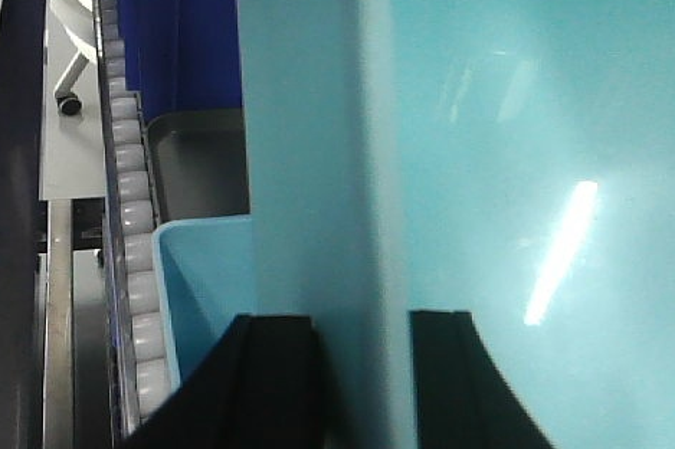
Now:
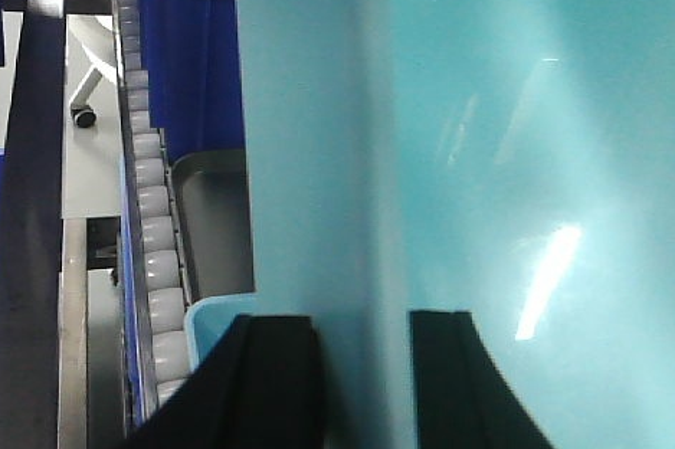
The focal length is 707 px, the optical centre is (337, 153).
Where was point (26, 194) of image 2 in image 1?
[7, 147]
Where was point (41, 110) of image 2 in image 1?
[21, 72]
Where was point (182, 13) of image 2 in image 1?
out of view
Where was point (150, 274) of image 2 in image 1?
[126, 222]
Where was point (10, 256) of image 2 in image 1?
out of view
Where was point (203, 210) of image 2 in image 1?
[178, 166]
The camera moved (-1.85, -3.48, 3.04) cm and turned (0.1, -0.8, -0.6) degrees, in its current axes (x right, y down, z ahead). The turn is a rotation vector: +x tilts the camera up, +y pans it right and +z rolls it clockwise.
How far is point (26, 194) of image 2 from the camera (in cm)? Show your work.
Same point in image 1: (7, 147)
Lens distortion: small
Without the rotation = (7, 147) rotated by (-0.1, 0.8, 0.6) degrees = (19, 145)
Parallax in y = 145 − 194 = -49 px
Pixels from centre = 145 − 153 = -8 px
Depth = (focal length × move down − pixels from centre × move ahead) / parallax = (707 × (-3.48) − (-8) × 3.04) / (-49) = (-2460.36 − (-24.32)) / (-49) = -2436.04 / (-49) = 49.7 cm
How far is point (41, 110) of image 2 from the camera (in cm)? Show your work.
Same point in image 1: (21, 72)
Lens distortion: small
Without the rotation = (21, 72) rotated by (-0.1, 0.8, 0.6) degrees = (34, 71)
Parallax in y = 71 − 110 = -39 px
Pixels from centre = 71 − 153 = -82 px
Depth = (focal length × move down − pixels from centre × move ahead) / parallax = (707 × (-3.48) − (-82) × 3.04) / (-39) = (-2460.36 − (-249.28)) / (-39) = -2211.08 / (-39) = 56.7 cm
